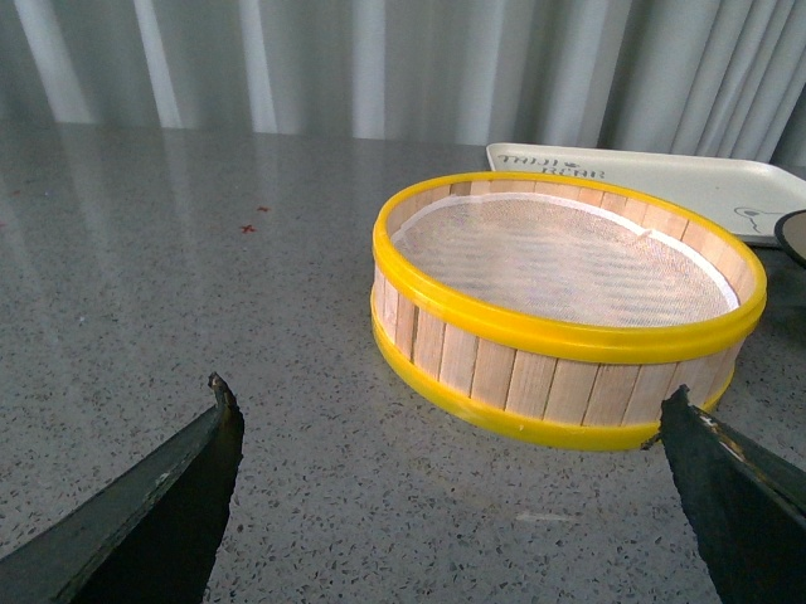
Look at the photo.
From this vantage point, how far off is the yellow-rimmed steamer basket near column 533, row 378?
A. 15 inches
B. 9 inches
B. 9 inches
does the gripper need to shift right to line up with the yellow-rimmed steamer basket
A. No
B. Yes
B. Yes
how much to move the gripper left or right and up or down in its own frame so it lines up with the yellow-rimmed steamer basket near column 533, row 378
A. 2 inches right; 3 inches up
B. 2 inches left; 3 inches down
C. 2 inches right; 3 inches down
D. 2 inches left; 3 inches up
C. 2 inches right; 3 inches down
